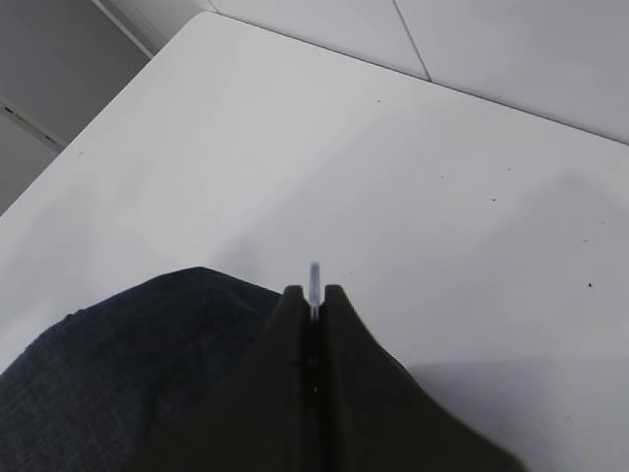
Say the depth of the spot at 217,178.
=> It's 46 cm away.
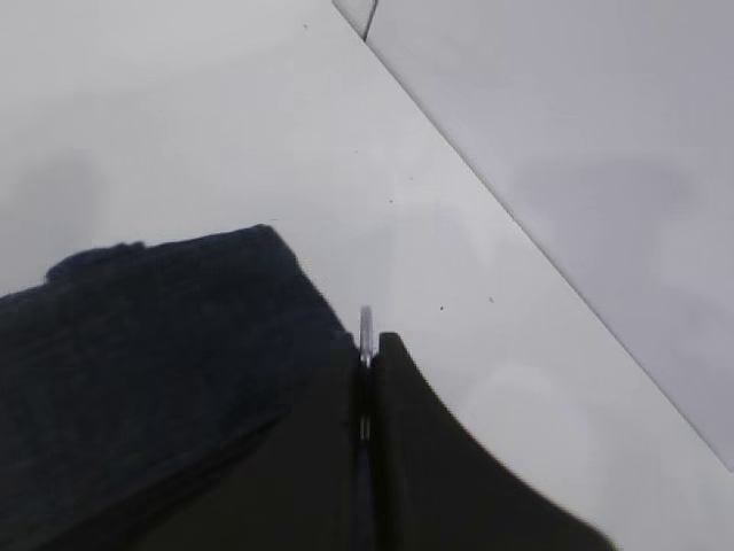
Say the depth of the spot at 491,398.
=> It's 33 cm away.
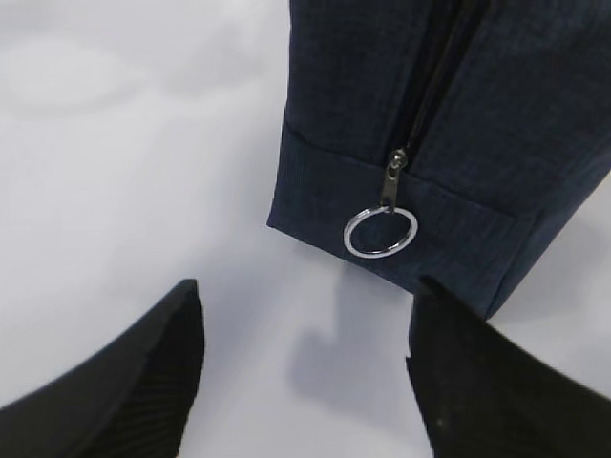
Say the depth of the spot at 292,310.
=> It's 24 cm away.
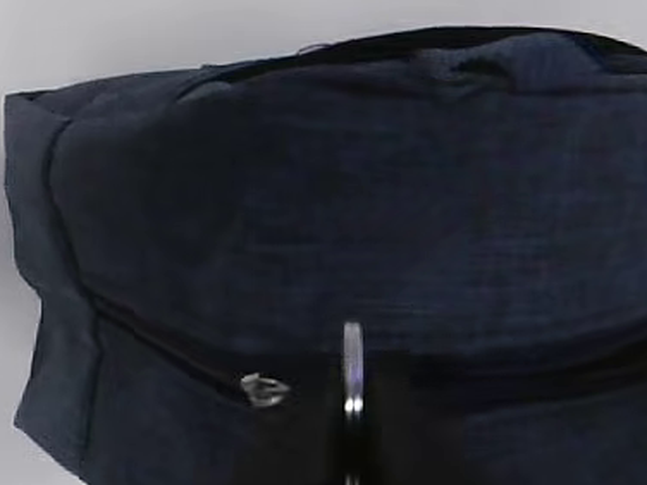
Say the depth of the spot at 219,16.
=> It's 35 cm away.
